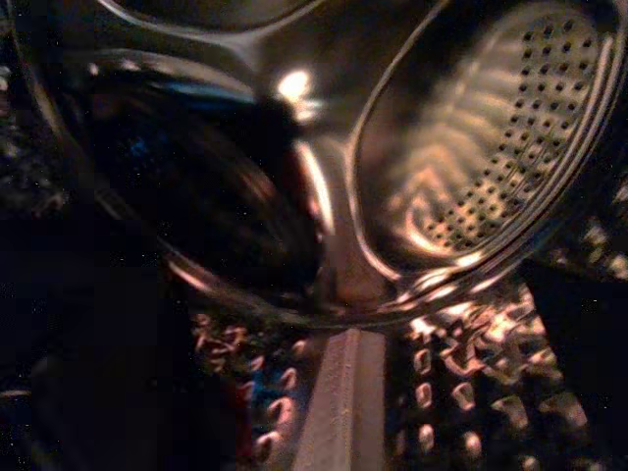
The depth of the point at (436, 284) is 390 mm.
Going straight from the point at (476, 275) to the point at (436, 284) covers 40 mm.
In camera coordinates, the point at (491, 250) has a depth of 363 mm.
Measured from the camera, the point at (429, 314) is 389 mm away.
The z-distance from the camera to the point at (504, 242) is 354 mm.
